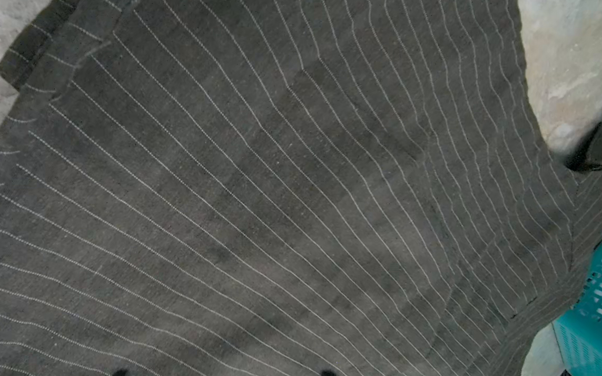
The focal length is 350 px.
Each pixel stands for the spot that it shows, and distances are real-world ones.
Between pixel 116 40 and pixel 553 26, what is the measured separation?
336 millimetres

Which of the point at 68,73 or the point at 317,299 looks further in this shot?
the point at 317,299

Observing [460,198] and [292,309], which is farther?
[460,198]

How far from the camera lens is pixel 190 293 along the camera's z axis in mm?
182

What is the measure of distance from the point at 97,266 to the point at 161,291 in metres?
0.036

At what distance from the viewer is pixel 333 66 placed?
18.8 centimetres

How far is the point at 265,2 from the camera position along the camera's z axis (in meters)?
0.148

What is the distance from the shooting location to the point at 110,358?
0.167 metres

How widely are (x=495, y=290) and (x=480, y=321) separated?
3.4cm

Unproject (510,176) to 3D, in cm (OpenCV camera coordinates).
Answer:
(17.4, -0.9, 35.3)

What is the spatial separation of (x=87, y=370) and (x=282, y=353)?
12.7 centimetres

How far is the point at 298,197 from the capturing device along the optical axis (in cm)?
20.6

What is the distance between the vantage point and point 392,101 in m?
0.222

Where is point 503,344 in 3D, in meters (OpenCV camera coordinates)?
(0.233, 0.175, 0.490)

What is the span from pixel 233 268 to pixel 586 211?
416 millimetres

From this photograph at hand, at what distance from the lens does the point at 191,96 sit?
145 millimetres

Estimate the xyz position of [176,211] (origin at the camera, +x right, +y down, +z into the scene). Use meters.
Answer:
(-0.060, 0.011, 0.161)

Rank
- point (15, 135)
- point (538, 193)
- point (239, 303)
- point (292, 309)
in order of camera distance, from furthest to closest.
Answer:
1. point (538, 193)
2. point (292, 309)
3. point (239, 303)
4. point (15, 135)

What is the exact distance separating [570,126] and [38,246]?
46.5 centimetres

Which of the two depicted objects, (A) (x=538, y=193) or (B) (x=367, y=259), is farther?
(A) (x=538, y=193)

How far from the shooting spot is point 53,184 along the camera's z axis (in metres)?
0.126

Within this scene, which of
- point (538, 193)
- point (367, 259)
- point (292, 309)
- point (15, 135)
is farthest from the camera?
point (538, 193)

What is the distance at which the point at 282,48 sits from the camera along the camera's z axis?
16.1cm
